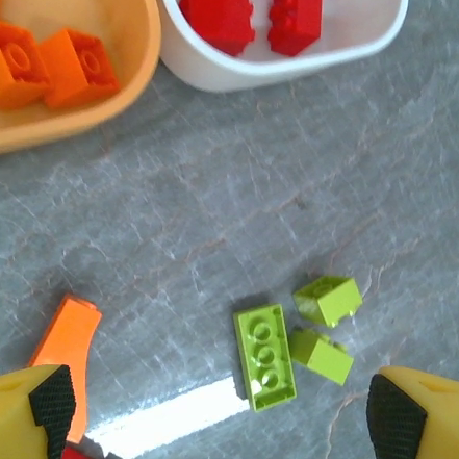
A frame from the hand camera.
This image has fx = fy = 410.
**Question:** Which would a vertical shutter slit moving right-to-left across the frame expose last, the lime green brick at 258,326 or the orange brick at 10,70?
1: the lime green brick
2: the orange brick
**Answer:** 2

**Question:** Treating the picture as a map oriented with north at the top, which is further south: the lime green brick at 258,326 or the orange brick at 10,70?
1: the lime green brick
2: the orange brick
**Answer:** 1

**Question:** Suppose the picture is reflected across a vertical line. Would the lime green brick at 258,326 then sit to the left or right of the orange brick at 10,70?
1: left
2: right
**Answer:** 1

